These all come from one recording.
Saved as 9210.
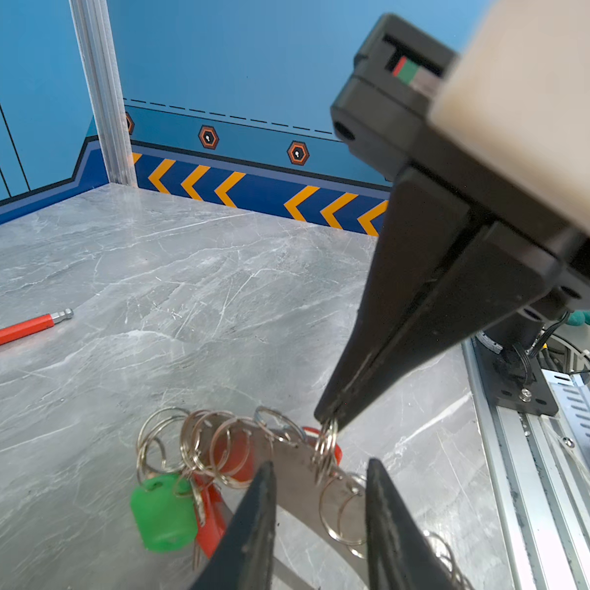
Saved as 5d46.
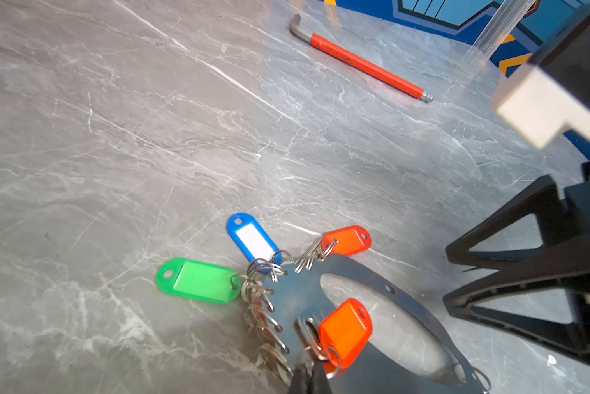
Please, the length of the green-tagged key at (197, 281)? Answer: 1.9 inches.
